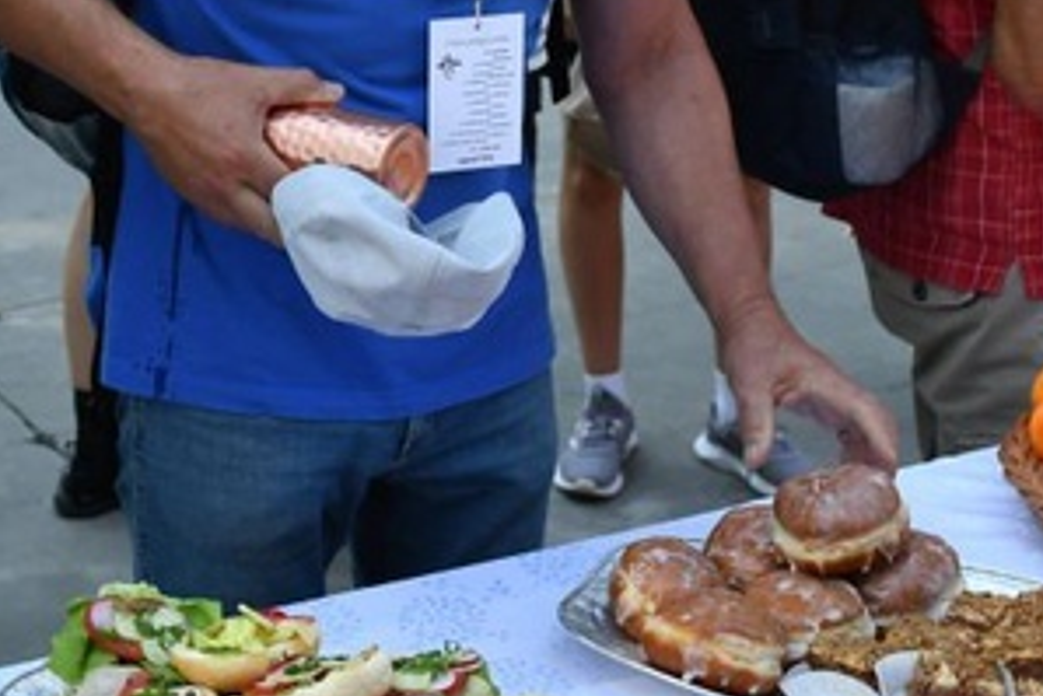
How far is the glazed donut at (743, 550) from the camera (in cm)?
219.3
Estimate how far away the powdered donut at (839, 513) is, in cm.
216.0
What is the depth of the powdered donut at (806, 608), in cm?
207.8
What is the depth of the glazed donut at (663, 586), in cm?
211.7
